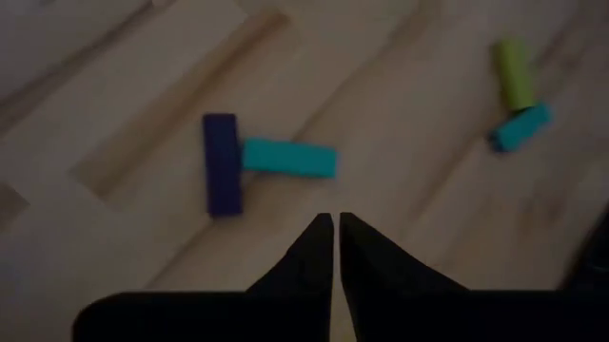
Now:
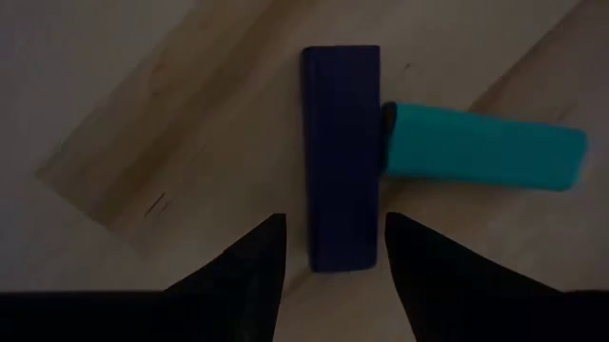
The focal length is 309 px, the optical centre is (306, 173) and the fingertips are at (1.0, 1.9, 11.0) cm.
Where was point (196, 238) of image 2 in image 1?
[147, 204]
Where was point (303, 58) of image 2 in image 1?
[203, 119]
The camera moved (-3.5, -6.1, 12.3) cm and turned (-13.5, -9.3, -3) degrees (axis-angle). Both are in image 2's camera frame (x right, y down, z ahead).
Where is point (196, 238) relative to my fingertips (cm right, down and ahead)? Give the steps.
In image 1: (147, 204)
Lens distortion: small
Without the rotation = (147, 204) rotated by (13.5, 9.3, 3) degrees = (206, 124)
Disparity in y = 124 − 238 = -114 px
Pixels from centre = 124 − 173 = -49 px
Depth = (focal length × move down − pixels from centre × move ahead) / disparity = (309 × (-6.1) − (-49) × 12.3) / (-114) = (-1884.9 − (-602.7)) / (-114) = -1282.2 / (-114) = 11.2 cm
Right of the camera = (x − centre x) × depth / focal length = (196 − 306) × 11.2 / 309 = -4.0 cm
Down from the camera = (y − centre y) × depth / focal length = (238 − 173) × 11.2 / 309 = 2.4 cm
From the fingertips = (right, down, depth) − fingertips = (-4.0, 2.4, 11.2) − (1.0, 1.9, 11.0) = (-5.0, 0.5, 0.2) cm
Would closing now pinch that exact spot? no
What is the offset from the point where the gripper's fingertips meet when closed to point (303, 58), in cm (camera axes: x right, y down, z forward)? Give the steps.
In image 1: (203, 119)
Lens distortion: small
Without the rotation = (203, 119) rotated by (13.5, 9.3, 3) degrees = (256, 39)
Disparity in x = 256 − 303 = -47 px
Pixels from centre = 256 − 306 = -50 px
Depth = (focal length × move right − pixels from centre × move ahead) / disparity = (309 × (-3.5) − (-50) × 12.3) / (-47) = (-1081.5 − (-615)) / (-47) = -466.5 / (-47) = 9.9 cm
Right of the camera = (x − centre x) × depth / focal length = (303 − 306) × 9.9 / 309 = -0.1 cm
Down from the camera = (y − centre y) × depth / focal length = (58 − 173) × 9.9 / 309 = -3.7 cm
From the fingertips = (right, down, depth) − fingertips = (-0.1, -3.7, 9.9) − (1.0, 1.9, 11.0) = (-1.1, -5.6, -1.1) cm
Would closing now pinch that exact spot? no
